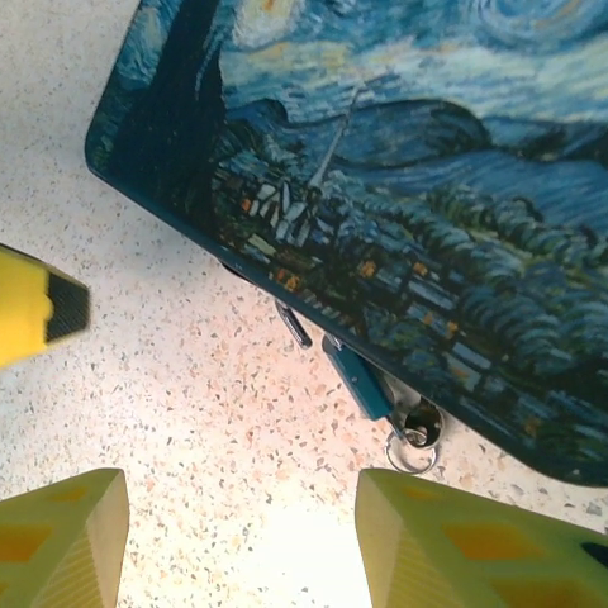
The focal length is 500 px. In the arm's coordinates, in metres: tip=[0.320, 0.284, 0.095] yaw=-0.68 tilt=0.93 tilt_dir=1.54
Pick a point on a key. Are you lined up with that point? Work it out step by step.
Key: at (416, 428)
Spot straight below the gripper: (409, 464)
Error right in the picture ≈ 0.003 m
Error up in the picture ≈ 0.010 m
Picture right, in the arm's axes = (cos(yaw), sin(yaw)) = (cos(-0.68), sin(-0.68)) = (0.778, -0.629)
Picture up, in the arm's axes = (-sin(yaw), cos(yaw)) = (0.629, 0.778)
Move = error right · picture right + error up · picture up = 0.003 · (0.778, -0.629) + 0.010 · (0.629, 0.778) = (0.009, 0.006) m
Goal = tip + move = (0.320, 0.284) + (0.009, 0.006) = (0.329, 0.290) m
Distance to move = √(0.009² + 0.006²) = 0.011 m
Lined up (within 0.02 m)? 0.011 < 0.02, so yes
